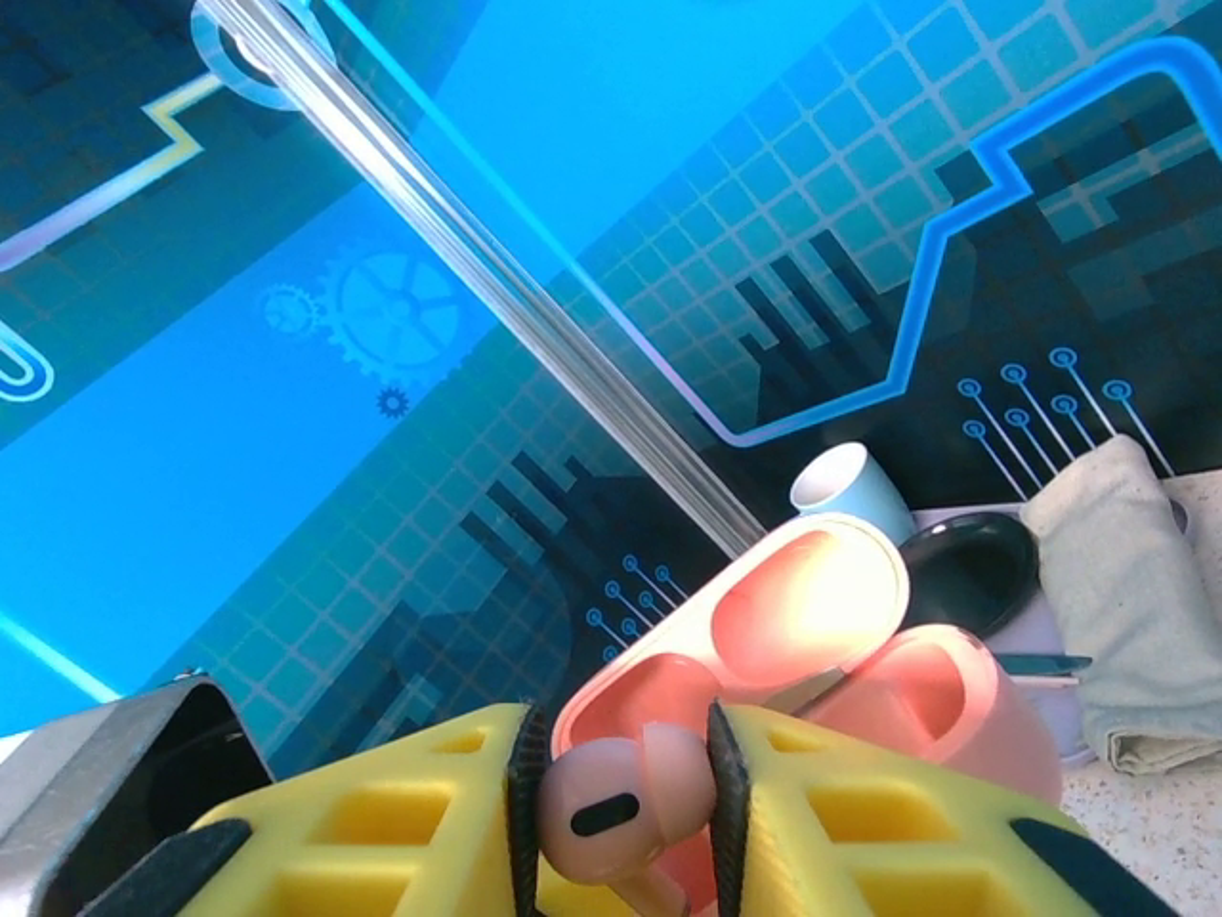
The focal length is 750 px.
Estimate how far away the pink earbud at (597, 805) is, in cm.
8.3
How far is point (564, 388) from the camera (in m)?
0.823
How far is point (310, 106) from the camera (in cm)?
72.4
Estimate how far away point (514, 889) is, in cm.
7.5
